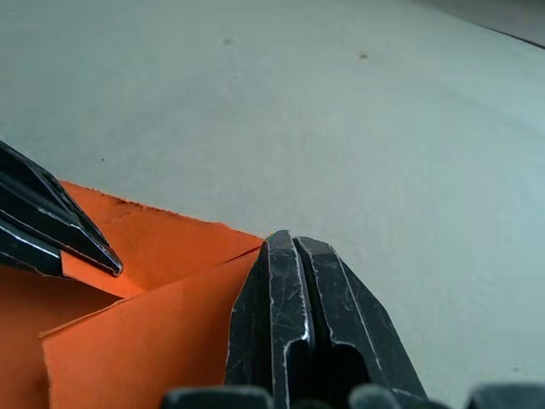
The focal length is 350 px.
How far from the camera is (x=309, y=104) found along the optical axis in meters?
0.151

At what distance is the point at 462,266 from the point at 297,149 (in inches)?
2.80

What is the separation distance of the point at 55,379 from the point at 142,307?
0.026 metres

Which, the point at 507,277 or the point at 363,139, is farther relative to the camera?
the point at 363,139

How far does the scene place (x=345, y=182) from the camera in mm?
127

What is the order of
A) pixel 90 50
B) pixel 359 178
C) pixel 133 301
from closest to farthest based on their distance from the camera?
pixel 133 301
pixel 359 178
pixel 90 50

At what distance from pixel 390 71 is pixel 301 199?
0.274ft

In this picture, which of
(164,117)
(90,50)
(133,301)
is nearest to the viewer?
(133,301)

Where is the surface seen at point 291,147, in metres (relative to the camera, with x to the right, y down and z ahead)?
(0.008, -0.023, 0.138)

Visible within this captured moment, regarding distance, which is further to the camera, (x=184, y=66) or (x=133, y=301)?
(x=184, y=66)

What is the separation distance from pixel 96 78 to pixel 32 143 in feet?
0.157

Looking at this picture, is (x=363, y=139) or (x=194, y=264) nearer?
(x=194, y=264)

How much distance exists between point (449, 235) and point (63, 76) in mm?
203

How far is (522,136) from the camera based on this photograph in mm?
134

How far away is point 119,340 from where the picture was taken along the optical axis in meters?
0.091

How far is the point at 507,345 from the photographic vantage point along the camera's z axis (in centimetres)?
9.3

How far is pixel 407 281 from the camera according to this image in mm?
105

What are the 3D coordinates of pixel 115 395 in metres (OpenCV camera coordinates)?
(-0.039, 0.047, 0.083)

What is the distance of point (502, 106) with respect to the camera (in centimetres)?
14.3

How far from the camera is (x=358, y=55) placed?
168mm

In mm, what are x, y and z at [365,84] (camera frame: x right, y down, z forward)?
(42, -55, 156)

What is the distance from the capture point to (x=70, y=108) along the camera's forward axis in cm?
16.8

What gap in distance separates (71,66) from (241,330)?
7.61 inches
